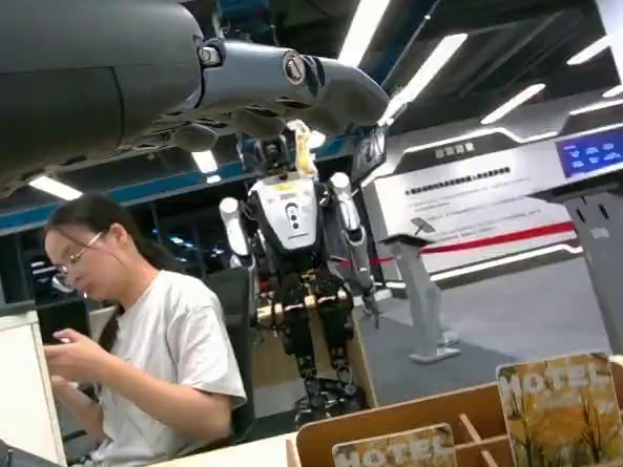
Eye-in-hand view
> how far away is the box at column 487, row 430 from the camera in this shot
approximately 24.4 centimeters
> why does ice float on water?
Ice is less dense than liquid water because water expands as it freezes.
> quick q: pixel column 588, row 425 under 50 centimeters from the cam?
yes
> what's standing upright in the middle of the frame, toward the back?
a humanoid robot
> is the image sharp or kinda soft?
It's a bit soft and low-res, so the small text on the back wall is hard to read.
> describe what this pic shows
A dark robot hand reaches across the top of an indoor lab or showroom, with a seated person in glasses on the left, a humanoid robot behind, and a divided wooden tray holding cards that say HOTEL in front.
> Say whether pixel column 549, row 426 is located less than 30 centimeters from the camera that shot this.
yes
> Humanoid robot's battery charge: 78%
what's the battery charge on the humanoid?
The humanoid robot's battery is at 78%.
